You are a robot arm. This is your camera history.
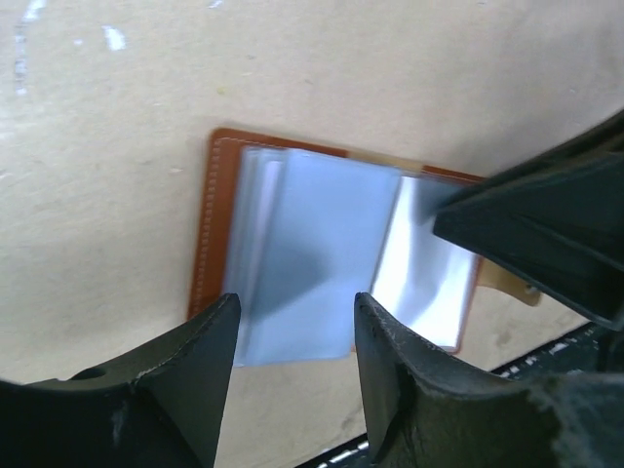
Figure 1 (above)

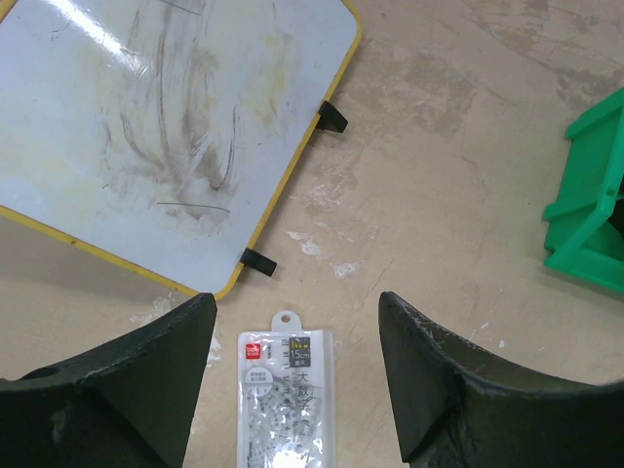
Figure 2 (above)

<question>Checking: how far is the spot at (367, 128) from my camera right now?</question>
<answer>0.370 m</answer>
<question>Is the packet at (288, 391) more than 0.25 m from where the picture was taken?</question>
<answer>yep</answer>
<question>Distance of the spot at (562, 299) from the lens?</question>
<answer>0.350 m</answer>
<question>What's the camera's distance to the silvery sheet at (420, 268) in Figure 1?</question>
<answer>0.199 m</answer>
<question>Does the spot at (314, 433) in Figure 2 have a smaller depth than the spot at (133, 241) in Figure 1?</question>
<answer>nope</answer>
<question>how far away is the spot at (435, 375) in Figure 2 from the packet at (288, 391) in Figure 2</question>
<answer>0.262 m</answer>
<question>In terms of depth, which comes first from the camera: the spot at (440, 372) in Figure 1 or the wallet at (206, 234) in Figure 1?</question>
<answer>the spot at (440, 372) in Figure 1</answer>
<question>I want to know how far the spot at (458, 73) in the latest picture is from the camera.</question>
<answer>0.386 m</answer>
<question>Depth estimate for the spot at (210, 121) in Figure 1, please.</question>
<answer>0.143 m</answer>
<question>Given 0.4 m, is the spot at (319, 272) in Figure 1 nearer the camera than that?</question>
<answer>yep</answer>
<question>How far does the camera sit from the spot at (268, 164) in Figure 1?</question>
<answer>0.141 m</answer>
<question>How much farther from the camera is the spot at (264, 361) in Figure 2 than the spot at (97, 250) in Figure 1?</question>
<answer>0.179 m</answer>
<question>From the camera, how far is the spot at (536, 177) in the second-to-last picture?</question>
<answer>0.146 m</answer>
